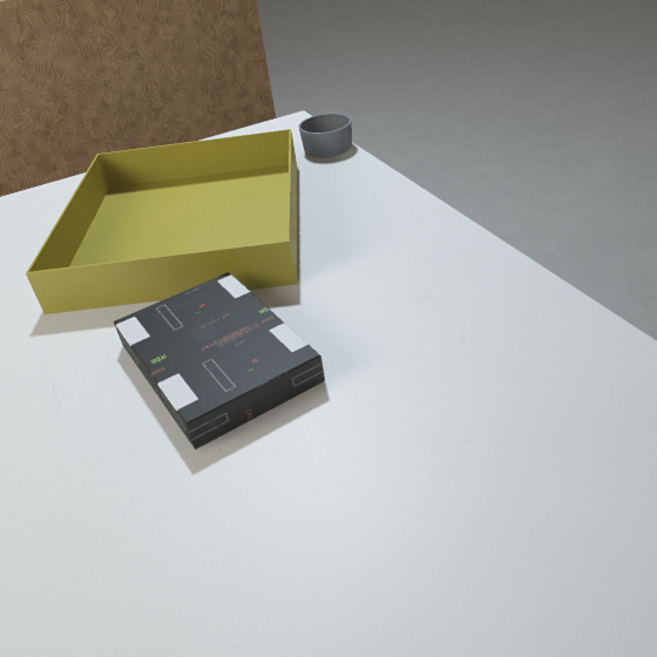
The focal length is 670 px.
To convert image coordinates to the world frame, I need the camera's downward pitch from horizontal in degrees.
37
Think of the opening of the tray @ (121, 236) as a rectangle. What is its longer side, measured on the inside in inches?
8
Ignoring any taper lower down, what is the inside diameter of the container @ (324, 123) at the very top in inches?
2
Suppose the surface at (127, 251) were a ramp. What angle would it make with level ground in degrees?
0
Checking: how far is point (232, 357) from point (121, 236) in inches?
9
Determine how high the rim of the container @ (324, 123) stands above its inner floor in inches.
1
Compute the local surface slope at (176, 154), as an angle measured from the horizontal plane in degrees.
90
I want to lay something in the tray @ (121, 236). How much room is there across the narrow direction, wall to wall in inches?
7
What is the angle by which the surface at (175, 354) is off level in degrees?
0
